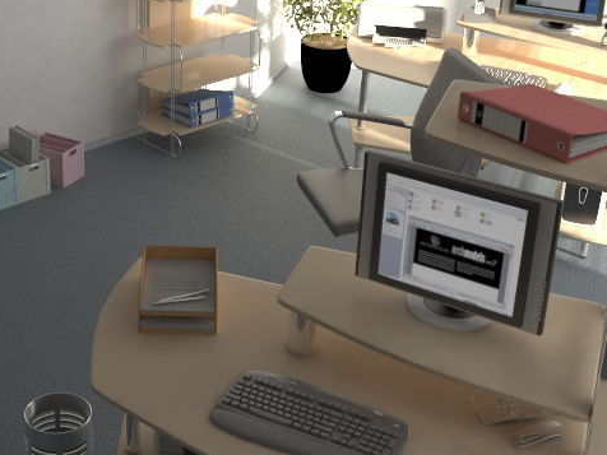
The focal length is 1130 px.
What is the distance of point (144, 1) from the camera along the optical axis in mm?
6070

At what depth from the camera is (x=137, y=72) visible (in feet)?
20.4

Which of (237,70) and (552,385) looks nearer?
(552,385)

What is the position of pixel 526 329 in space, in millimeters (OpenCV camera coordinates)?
(560, 255, 2994)

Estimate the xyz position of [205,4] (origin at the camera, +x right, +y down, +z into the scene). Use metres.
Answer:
(-0.56, -1.28, 6.42)

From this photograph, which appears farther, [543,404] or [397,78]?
[397,78]

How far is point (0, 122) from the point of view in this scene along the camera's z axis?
5.66 m

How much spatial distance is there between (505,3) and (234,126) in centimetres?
178

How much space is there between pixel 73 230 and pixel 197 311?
2.23 meters

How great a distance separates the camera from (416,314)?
10.2ft

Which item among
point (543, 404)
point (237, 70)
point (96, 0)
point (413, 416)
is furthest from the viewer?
point (237, 70)

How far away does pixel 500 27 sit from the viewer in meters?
5.49

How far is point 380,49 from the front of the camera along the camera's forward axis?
5.62m

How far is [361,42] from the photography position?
224 inches

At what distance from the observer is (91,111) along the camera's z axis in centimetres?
608

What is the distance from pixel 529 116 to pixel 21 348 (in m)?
2.49

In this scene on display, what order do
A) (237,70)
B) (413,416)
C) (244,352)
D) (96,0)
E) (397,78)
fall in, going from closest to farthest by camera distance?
(413,416) → (244,352) → (397,78) → (96,0) → (237,70)

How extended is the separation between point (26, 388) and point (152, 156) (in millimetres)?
2176

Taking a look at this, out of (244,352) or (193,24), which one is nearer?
(244,352)

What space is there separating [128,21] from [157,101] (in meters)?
0.52

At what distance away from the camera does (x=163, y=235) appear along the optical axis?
5307 millimetres

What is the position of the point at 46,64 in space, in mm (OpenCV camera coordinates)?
(-1331, -845, 5736)

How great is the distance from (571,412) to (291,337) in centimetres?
77
